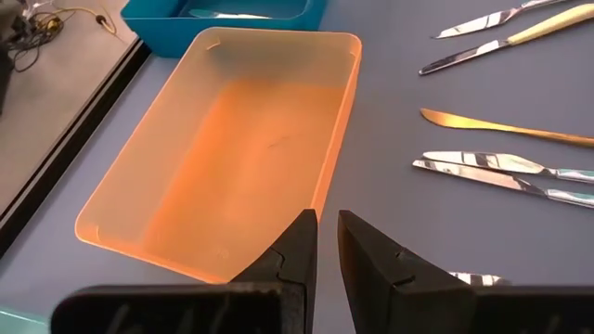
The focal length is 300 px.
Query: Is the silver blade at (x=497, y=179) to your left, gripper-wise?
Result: no
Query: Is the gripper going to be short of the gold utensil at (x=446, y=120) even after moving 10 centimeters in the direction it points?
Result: yes
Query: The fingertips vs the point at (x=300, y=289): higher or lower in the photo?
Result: higher
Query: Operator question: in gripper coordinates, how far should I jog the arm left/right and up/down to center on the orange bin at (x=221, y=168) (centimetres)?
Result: left 9.5 centimeters, then down 5.4 centimeters
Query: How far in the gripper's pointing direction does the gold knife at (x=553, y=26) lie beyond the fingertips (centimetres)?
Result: 26.9 centimeters
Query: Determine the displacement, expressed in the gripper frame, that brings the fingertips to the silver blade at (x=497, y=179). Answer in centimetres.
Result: right 16.6 centimeters, then down 4.3 centimeters, then forward 15.0 centimeters
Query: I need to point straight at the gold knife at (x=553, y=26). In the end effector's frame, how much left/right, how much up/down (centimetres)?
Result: right 27.0 centimeters, then up 9.2 centimeters
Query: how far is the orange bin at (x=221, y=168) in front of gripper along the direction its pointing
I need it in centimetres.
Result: 20.8 centimeters
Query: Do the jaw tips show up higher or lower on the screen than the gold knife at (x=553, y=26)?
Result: lower
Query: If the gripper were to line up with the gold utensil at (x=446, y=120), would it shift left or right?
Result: right
